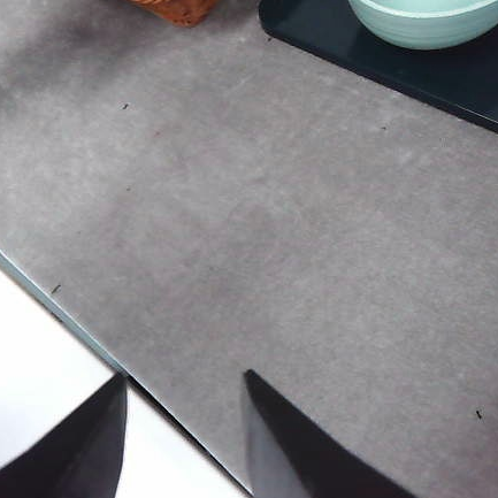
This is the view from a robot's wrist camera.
Am I, at my fingertips, closer than 63 cm to the dark tray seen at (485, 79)?
Answer:
yes
Which horizontal and vertical shift centers the end effector on the teal bowl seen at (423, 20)?
Answer:
right: 13.2 cm, up: 9.4 cm
Moving forward 40 cm along where it's aimed, does the hand stay short of the teal bowl?
Answer:
no
